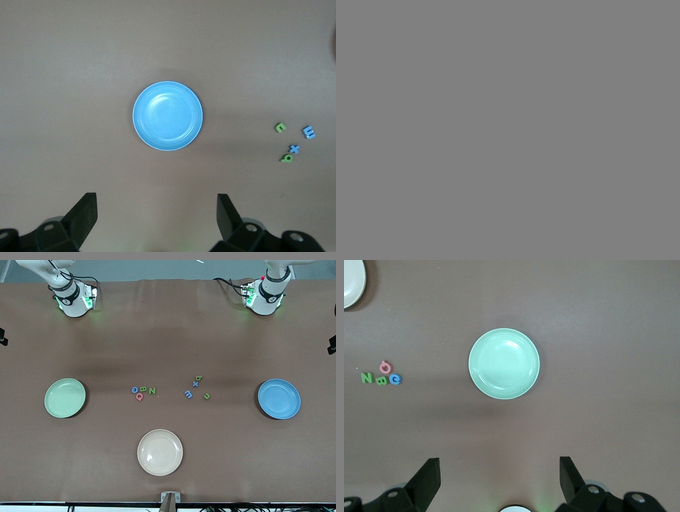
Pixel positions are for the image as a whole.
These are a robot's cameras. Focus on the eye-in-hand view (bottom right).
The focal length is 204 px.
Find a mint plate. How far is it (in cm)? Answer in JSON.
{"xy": [504, 363], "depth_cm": 58.6}
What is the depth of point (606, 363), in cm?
58.2
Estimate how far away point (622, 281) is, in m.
0.537
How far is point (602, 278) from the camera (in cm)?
53.7
